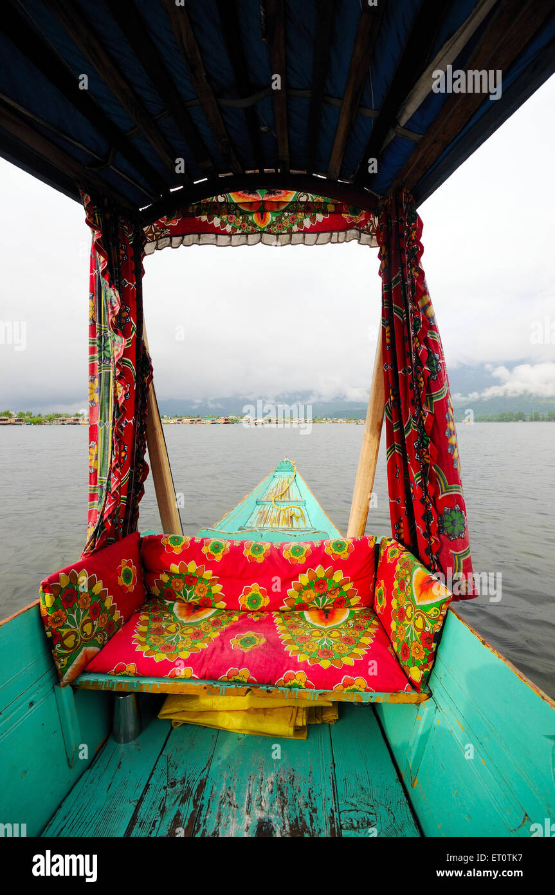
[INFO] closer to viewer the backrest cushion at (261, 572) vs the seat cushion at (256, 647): seat cushion
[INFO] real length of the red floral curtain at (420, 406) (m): 1.61
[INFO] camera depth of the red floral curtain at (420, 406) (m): 1.60
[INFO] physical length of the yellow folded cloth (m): 0.63
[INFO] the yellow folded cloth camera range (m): 1.46
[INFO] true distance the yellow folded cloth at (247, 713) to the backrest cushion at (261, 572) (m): 0.52
